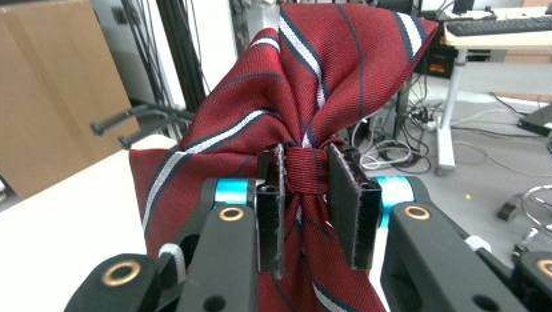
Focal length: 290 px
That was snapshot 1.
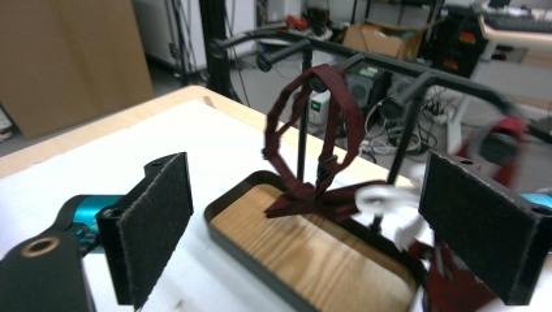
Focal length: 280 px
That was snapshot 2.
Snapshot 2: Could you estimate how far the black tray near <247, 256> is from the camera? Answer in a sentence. It's about 9.8 in away.
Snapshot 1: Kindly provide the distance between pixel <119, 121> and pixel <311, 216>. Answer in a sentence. That's roughly 8.3 in.
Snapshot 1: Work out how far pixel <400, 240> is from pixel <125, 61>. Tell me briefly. 98.4 in or so.
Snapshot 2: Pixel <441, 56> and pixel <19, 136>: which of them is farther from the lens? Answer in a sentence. Pixel <441, 56>, it's more distant.
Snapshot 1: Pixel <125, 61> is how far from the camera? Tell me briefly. Roughly 85.1 in.
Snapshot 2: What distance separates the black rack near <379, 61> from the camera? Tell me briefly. Looks like 7.3 in.
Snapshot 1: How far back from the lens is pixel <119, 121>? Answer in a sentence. That's 9.8 in.
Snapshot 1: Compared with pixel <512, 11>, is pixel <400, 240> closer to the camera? Yes
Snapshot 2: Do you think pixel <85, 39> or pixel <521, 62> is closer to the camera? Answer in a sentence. Pixel <85, 39> is closer.
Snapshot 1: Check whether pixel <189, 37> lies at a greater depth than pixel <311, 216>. Yes
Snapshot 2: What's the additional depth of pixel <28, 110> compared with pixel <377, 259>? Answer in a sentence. It's 47.5 in farther away.
